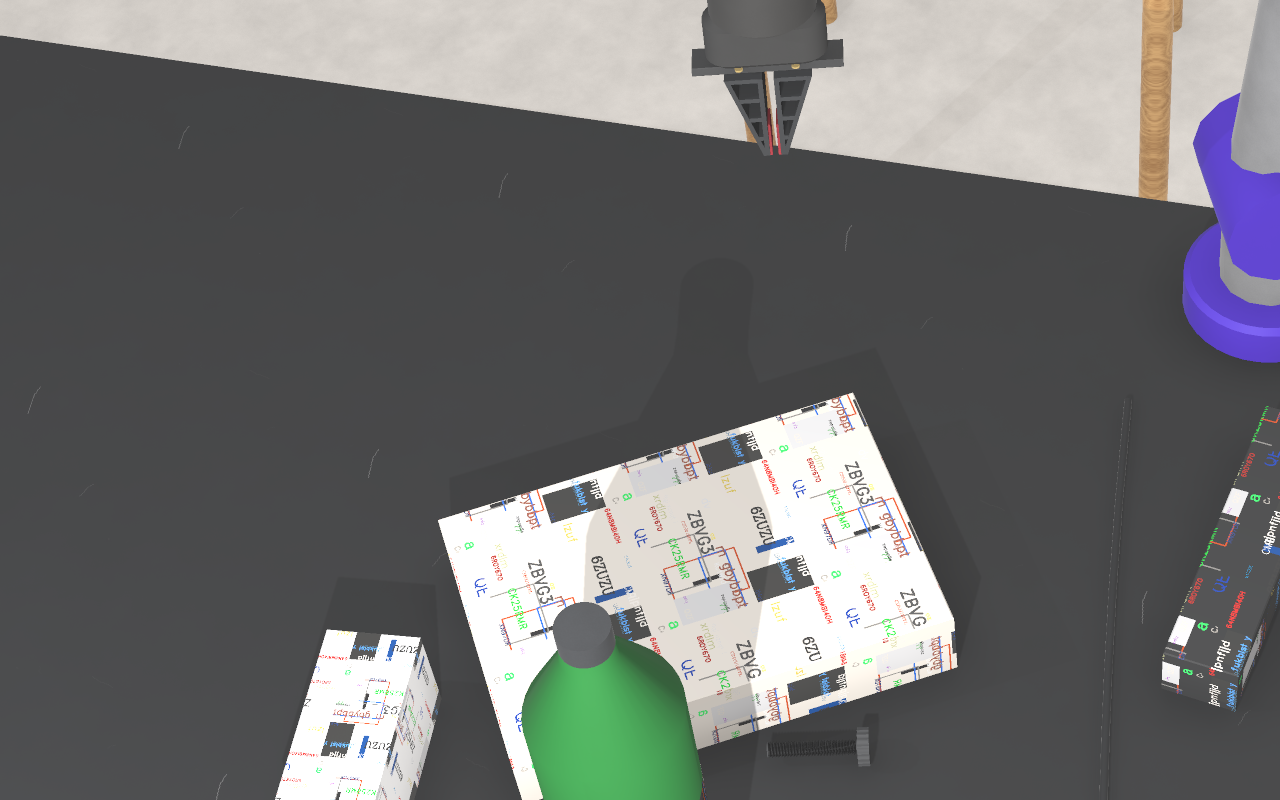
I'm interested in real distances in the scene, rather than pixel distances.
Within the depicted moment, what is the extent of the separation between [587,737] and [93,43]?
6.444ft

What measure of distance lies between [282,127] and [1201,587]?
2.672 ft

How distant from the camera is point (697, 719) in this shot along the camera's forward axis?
164.0 cm

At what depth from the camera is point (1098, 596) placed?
5.573 feet

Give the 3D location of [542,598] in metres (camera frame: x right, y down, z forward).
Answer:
(-0.061, 0.125, 1.685)

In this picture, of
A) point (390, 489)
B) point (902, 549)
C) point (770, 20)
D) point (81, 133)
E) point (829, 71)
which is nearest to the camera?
point (770, 20)

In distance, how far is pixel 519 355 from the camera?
6.192 feet

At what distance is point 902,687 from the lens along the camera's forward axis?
167.5cm

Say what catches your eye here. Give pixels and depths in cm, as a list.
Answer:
- box (715, 575): 167.9 cm

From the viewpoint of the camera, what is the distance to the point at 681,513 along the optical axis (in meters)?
1.71

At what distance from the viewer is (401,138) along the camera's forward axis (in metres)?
2.04

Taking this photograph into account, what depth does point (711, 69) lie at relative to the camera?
1.61 meters

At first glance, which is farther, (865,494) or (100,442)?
(100,442)

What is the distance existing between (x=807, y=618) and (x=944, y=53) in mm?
1424

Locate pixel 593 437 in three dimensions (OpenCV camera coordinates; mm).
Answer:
(-32, 26, 1832)

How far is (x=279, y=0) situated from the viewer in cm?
315.4

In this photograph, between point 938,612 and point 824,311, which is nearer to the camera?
point 938,612

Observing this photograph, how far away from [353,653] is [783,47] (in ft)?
1.49
